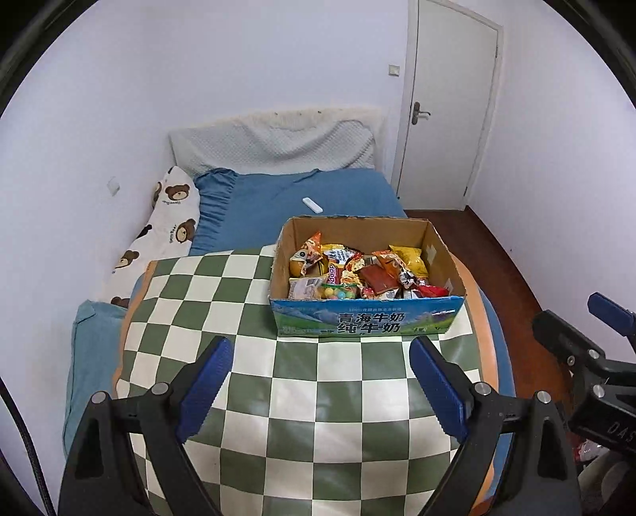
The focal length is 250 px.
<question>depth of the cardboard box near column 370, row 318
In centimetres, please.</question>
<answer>37.5 cm</answer>
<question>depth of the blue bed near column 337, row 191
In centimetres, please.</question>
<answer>139.2 cm</answer>
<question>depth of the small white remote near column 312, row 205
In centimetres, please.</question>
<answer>130.1 cm</answer>
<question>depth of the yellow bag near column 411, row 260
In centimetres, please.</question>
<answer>50.9 cm</answer>
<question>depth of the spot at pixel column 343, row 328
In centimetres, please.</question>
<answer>39.9 cm</answer>
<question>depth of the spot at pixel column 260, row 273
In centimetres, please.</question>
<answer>53.2 cm</answer>
